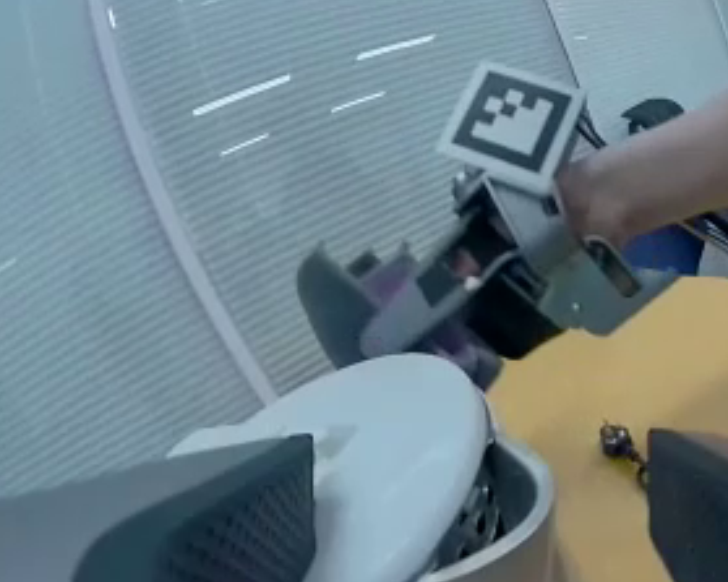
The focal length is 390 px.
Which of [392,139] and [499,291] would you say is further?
[392,139]

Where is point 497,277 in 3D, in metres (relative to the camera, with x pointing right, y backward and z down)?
(0.079, -0.228, -0.007)

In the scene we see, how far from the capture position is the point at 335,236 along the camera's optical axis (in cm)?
88.1

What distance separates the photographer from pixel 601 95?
0.949 metres

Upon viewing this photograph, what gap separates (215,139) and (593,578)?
3.000 ft

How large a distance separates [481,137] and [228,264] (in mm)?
741

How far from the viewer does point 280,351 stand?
2.917ft

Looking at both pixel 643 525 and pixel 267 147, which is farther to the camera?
pixel 267 147

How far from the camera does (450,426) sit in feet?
0.376

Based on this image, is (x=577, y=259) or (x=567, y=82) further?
(x=567, y=82)

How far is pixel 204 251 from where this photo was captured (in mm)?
834

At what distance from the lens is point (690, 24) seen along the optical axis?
3.220 feet

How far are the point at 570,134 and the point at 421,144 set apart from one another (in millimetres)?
762

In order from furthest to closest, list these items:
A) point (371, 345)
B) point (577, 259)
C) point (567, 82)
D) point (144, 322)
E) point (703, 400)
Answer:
1. point (567, 82)
2. point (144, 322)
3. point (703, 400)
4. point (371, 345)
5. point (577, 259)

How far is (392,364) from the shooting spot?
0.174 meters

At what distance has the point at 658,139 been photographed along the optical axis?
0.563 ft

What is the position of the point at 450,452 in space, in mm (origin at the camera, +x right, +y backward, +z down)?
(21, -104, 45)

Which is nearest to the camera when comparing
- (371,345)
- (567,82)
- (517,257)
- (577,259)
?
(577,259)

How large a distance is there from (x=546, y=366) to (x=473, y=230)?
16.49 inches

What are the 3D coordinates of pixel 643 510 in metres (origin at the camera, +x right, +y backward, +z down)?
(0.219, -0.258, 0.198)

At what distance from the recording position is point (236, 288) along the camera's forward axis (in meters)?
0.857

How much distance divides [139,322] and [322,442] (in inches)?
31.32

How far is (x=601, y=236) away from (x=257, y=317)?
776 mm
